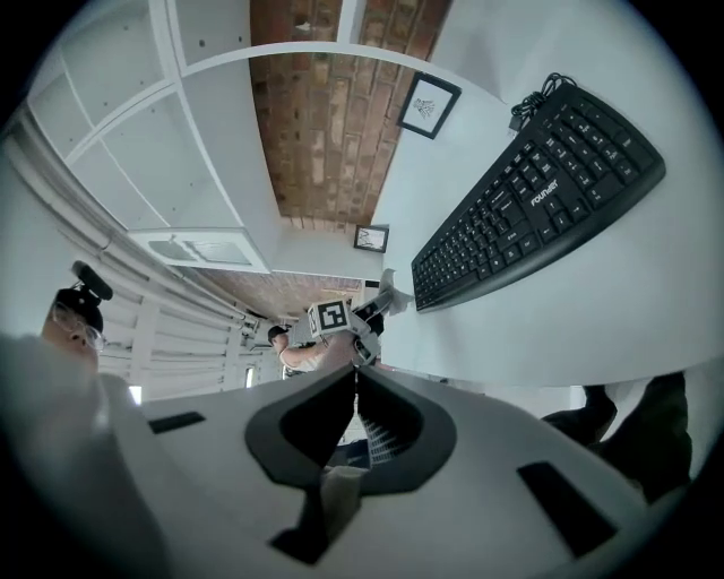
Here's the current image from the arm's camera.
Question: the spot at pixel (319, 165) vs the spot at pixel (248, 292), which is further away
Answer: the spot at pixel (248, 292)

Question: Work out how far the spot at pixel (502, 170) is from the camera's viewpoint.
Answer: 0.16 m

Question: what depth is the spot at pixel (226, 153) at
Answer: 0.28 m

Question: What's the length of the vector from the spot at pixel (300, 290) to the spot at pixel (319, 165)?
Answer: 1.53 m

